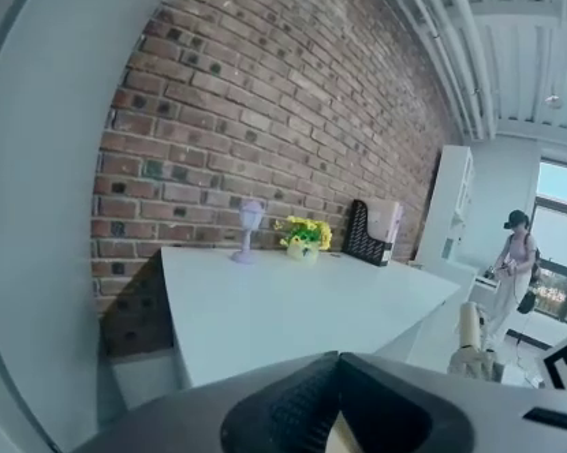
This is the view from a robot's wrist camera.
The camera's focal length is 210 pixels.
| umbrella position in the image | Umbrella not visible. |
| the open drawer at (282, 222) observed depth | Not in view. |
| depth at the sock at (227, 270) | Sock not found. |
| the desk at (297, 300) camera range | 47 cm. |
